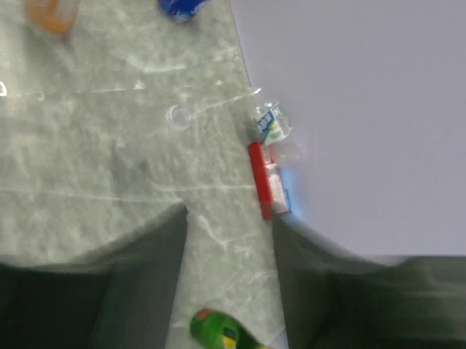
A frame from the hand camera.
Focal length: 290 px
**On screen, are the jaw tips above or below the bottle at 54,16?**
below

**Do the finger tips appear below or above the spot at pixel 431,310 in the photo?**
above

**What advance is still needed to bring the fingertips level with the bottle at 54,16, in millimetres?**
348 millimetres

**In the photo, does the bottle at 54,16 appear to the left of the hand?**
yep

